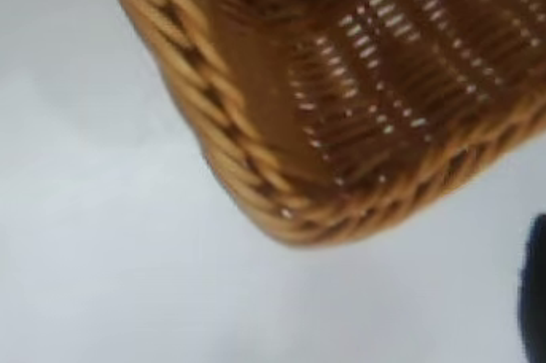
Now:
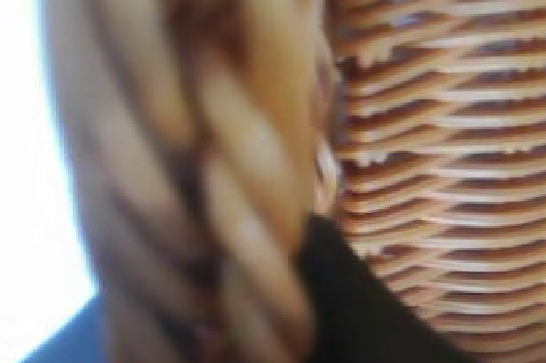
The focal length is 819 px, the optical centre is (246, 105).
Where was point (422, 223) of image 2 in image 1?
out of view
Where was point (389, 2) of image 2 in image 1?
out of view
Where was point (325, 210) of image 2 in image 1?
out of view
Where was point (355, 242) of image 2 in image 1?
out of view
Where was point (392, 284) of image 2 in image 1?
out of view
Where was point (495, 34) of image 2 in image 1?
out of view
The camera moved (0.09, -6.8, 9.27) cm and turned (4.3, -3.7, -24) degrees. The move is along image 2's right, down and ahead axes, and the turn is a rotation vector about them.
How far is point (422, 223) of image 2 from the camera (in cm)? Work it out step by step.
Same point in image 1: out of view, so can't triangulate
Estimated depth ≈ 14.6 cm
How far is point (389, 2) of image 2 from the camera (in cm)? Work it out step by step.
Same point in image 1: out of view, so can't triangulate
Estimated depth ≈ 12.7 cm
